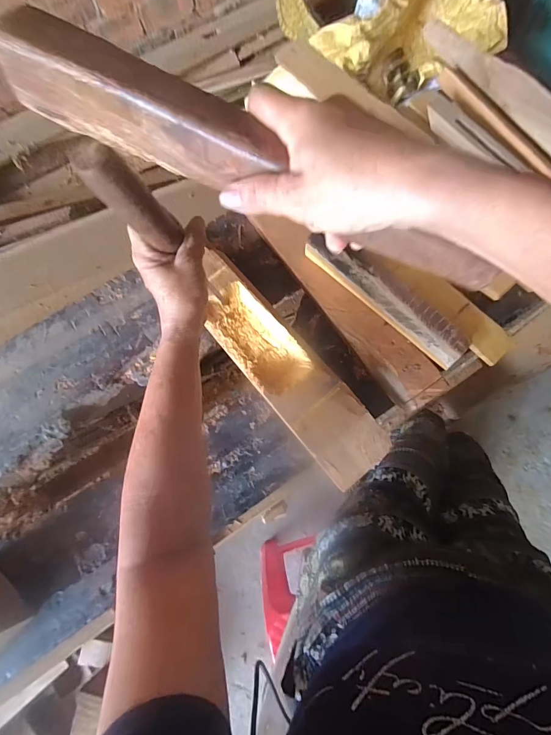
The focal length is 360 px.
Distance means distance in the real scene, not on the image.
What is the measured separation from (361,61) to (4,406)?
1195mm

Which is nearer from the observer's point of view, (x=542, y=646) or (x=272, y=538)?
(x=542, y=646)

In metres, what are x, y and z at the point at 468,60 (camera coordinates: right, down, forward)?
(0.303, -0.479, 0.563)

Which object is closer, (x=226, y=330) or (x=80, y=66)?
(x=80, y=66)

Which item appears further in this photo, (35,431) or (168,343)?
(35,431)

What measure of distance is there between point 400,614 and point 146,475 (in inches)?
11.55

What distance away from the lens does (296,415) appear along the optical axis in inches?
17.44

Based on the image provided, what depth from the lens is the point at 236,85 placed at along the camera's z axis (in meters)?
1.227

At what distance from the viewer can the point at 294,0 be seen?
1.120m

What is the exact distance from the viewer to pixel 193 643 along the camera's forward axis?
257 mm

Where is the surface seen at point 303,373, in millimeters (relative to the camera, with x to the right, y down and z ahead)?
(37, 8, 467)

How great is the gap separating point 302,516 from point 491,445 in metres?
0.632

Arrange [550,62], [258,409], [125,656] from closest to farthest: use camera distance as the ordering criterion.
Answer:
1. [125,656]
2. [258,409]
3. [550,62]

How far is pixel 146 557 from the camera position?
0.934ft

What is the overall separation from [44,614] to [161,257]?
1.468 ft

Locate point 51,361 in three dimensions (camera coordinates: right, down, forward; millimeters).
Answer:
(-321, -8, 538)

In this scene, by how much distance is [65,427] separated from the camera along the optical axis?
523 millimetres

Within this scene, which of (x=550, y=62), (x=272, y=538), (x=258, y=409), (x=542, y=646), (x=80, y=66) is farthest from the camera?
(x=550, y=62)

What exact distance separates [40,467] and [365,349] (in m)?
0.494

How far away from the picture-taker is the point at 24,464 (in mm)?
522

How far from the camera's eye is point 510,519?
55.2cm

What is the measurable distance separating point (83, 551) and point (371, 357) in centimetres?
44.0

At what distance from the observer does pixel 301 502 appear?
1.094 m
